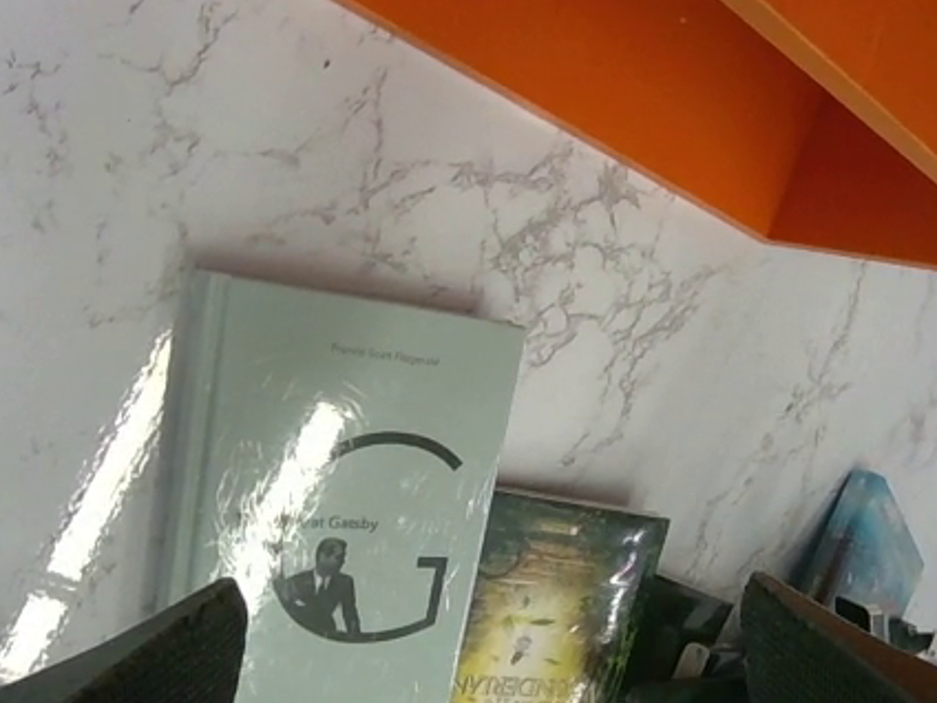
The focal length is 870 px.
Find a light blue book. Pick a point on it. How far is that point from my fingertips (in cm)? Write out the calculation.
Where the fingertips would meet: at (486, 585), depth ~ 14.9 cm
Light blue book: at (339, 418), depth ~ 38.2 cm
Ahead = object depth - fingertip depth = 38.2 - 14.9 = 23.3 cm
Right of the fingertips ~ -6.7 cm
Down from the fingertips ~ -4.4 cm
Straight-line distance = sqrt(ahead**2 + right**2 + down**2) = sqrt(23.3**2 + (-6.7)**2 + (-4.4)**2) = 24.6 cm
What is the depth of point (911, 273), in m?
0.645
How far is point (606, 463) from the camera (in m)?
0.521
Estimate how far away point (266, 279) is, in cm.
34.9
